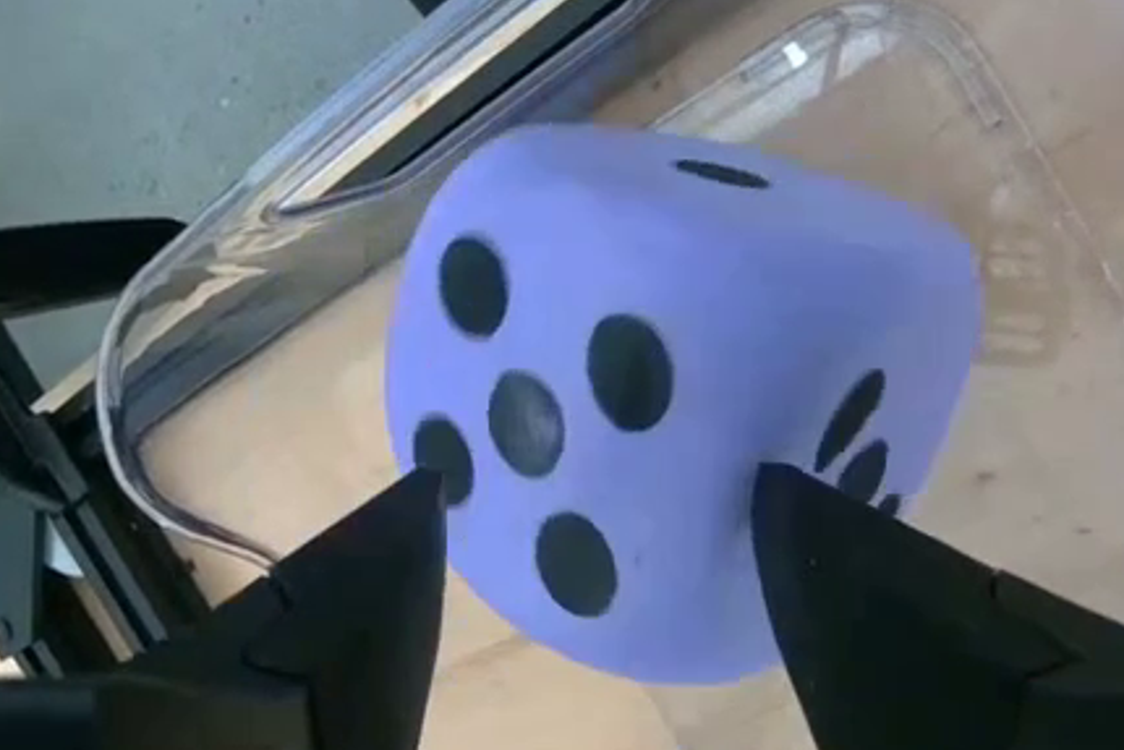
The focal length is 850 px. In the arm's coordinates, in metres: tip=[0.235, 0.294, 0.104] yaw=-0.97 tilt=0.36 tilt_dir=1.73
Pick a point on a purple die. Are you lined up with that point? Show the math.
Purple die: at (680, 390)
Where the gripper would land: (609, 473)
Error right in the image: about 0.009 m
Error up in the image: about 0.013 m
Image right, in the arm's axes = (cos(yaw), sin(yaw)) = (cos(-0.97), sin(-0.97)) = (0.565, -0.825)
Image up, in the arm's axes = (-sin(yaw), cos(yaw)) = (0.825, 0.565)
Move = error right * image right + error up * image up = 0.009 * (0.565, -0.825) + 0.013 * (0.825, 0.565) = (0.016, 0.000) m
Goal = tip + move = (0.235, 0.294) + (0.016, 0.000) = (0.251, 0.294) m
Length of the move = sqrt(0.016^2 + 0.000^2) = 0.016 m
Lined up (within 0.02 m)? 0.016 < 0.02, so yes
